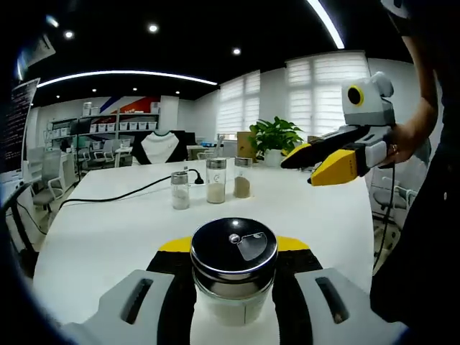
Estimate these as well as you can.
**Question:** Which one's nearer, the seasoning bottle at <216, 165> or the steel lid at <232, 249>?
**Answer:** Pretty sure it's the steel lid.

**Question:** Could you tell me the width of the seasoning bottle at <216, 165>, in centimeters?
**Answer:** Around 5.1 centimeters across.

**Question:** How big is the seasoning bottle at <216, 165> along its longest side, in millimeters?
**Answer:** close to 122 millimeters

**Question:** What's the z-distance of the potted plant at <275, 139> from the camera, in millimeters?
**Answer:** About 991 millimeters from the camera.

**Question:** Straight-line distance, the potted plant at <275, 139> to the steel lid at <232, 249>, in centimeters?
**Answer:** I'd say 99.3 centimeters.

